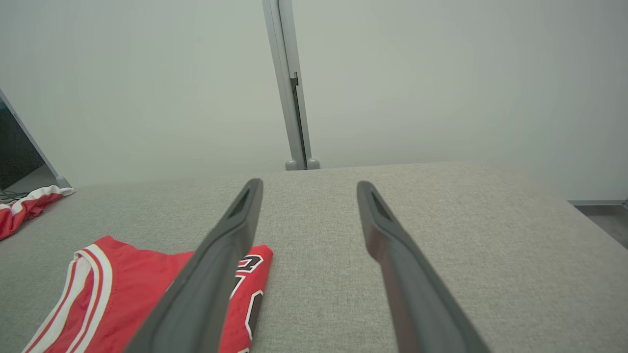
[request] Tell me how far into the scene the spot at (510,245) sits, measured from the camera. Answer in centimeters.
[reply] 25.0 centimeters
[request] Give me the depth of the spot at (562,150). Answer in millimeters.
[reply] 625 millimeters
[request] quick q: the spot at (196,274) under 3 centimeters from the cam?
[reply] No
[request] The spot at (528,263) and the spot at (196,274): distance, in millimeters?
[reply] 306 millimeters
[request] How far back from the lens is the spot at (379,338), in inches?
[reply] 7.6 inches
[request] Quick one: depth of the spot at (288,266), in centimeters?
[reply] 25.8 centimeters
